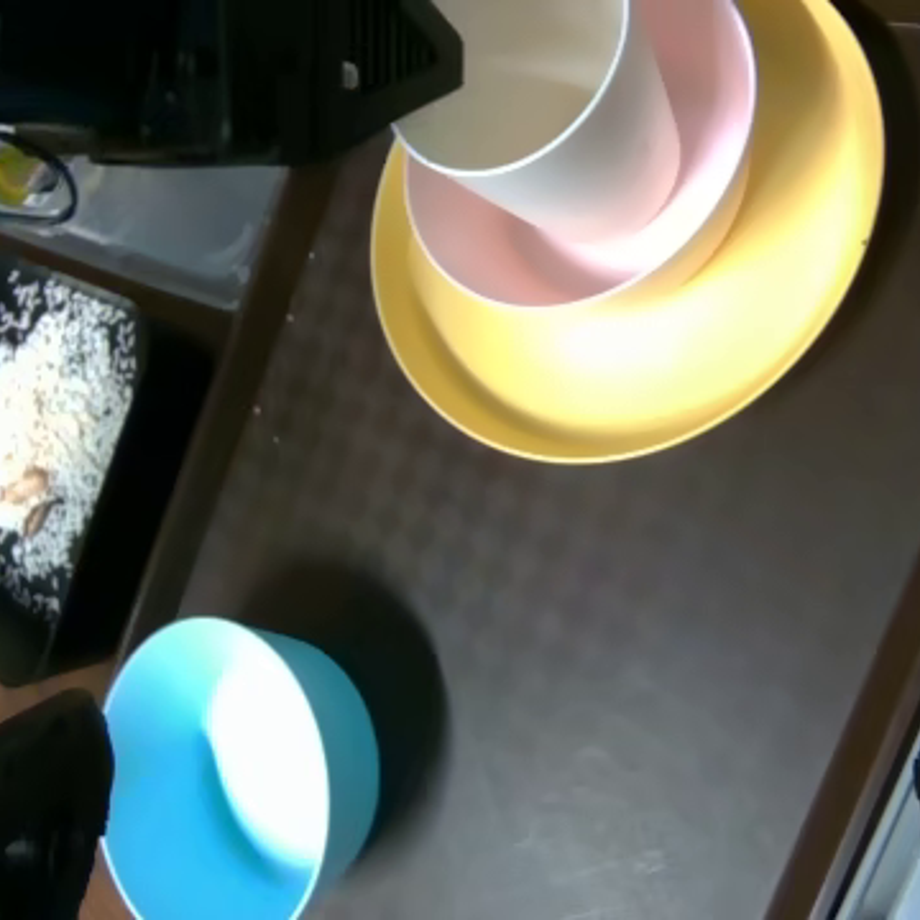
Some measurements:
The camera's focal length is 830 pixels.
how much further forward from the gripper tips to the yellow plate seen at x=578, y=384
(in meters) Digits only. 0.209
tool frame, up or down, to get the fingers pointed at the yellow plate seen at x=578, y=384 down
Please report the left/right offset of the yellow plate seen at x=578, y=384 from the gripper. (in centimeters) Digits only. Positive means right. +2.6
